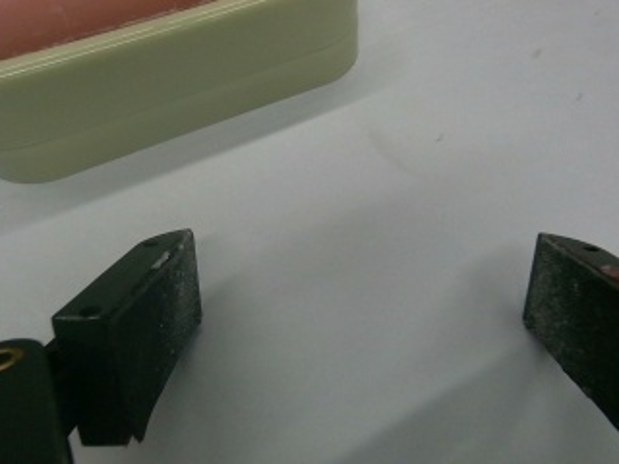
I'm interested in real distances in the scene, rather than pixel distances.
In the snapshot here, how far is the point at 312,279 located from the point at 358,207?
0.080ft

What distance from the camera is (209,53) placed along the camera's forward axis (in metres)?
0.111

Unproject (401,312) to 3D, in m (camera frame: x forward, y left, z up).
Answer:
(0.100, -0.022, -0.019)

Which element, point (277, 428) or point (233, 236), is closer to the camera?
point (277, 428)

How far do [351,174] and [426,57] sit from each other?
57 millimetres

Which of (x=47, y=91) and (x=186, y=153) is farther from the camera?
(x=186, y=153)

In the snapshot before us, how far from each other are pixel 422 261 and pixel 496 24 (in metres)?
0.102

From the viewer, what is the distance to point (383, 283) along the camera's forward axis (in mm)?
103

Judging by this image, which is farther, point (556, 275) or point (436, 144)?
point (436, 144)

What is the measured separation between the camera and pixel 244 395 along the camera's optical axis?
0.092 metres

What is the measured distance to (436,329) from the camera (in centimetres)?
9.8

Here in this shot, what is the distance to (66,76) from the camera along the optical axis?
10.0 cm

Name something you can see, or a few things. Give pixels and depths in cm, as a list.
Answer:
- dish [134,95]: 11.1 cm

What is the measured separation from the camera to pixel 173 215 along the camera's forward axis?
11.4cm

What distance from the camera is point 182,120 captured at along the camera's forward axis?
123 mm

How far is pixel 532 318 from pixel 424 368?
27 mm

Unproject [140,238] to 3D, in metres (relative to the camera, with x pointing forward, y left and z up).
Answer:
(0.111, 0.044, -0.002)

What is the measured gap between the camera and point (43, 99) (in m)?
0.102
